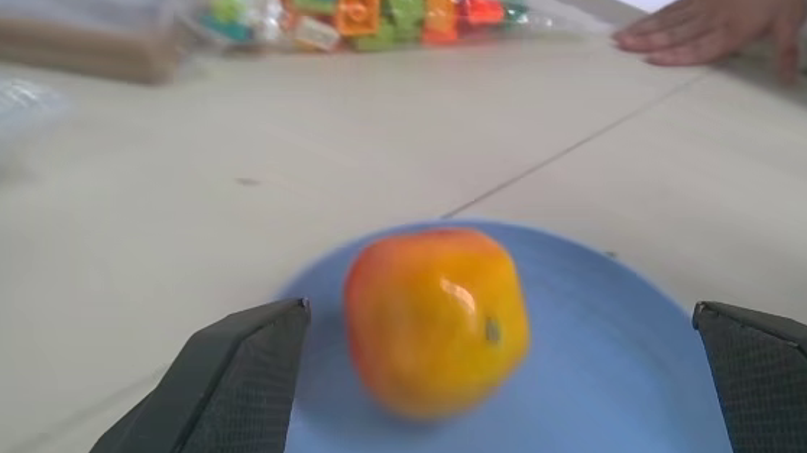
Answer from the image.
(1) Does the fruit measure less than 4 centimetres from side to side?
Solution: no
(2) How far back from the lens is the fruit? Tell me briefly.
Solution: Looking through the camera, the fruit is about 18.1 centimetres away.
